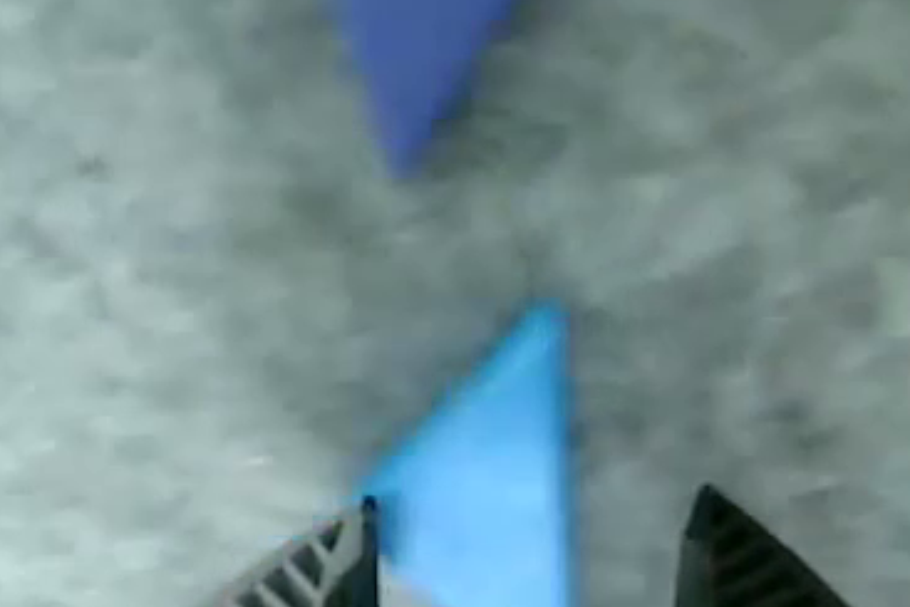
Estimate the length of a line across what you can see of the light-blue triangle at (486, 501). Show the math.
Actual size ≈ 2.0 cm
Opposite edges: (383, 505), (571, 499)
Size in the image = √((571 − 383)² + (505 − 499)²) = 188 px
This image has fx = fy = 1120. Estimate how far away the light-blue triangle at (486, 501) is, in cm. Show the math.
Depth = focal length × actual size ÷ size in the image = 1120 × 2.0 ÷ 188 = 11.9 cm
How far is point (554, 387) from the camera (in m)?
0.11
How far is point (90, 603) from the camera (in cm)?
13.1
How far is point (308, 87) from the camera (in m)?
0.11
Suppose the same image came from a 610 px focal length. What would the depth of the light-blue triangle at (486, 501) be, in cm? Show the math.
Depth = focal length × actual size ÷ size in the image = 610 × 2.0 ÷ 188 = 6.5 cm
